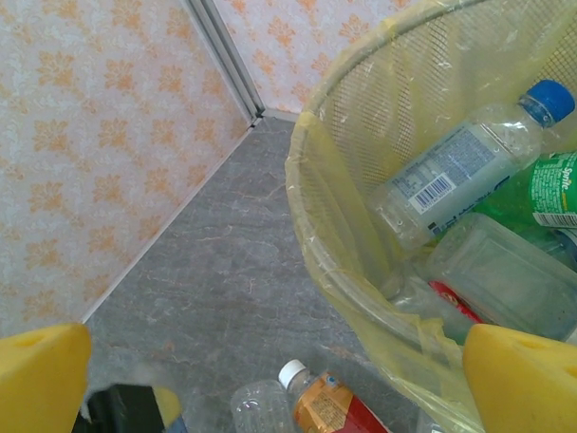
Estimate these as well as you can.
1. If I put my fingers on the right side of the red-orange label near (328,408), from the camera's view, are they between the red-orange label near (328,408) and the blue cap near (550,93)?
yes
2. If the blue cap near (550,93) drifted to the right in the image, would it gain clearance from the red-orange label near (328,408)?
yes
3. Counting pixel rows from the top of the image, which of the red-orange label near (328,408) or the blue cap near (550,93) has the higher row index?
the red-orange label
